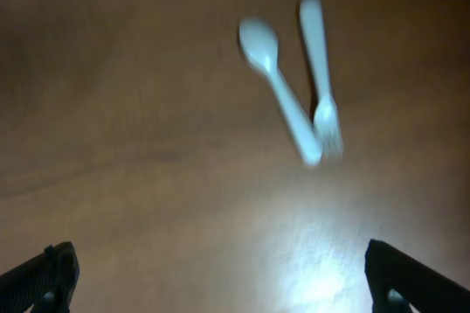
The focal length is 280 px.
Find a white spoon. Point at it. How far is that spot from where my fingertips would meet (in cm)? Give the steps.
Where the fingertips would meet: at (213, 258), depth ~ 9.5 cm
White spoon: at (258, 38), depth ~ 28.4 cm
Ahead = object depth - fingertip depth = 28.4 - 9.5 = 18.9 cm
Right of the fingertips ~ 4.4 cm
Down from the fingertips ~ -15.1 cm
Distance = sqrt(ahead**2 + right**2 + down**2) = sqrt(18.9**2 + 4.4**2 + (-15.1)**2) = 24.6 cm
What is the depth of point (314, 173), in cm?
30.3
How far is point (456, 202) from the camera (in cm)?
32.4
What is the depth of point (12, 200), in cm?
26.8
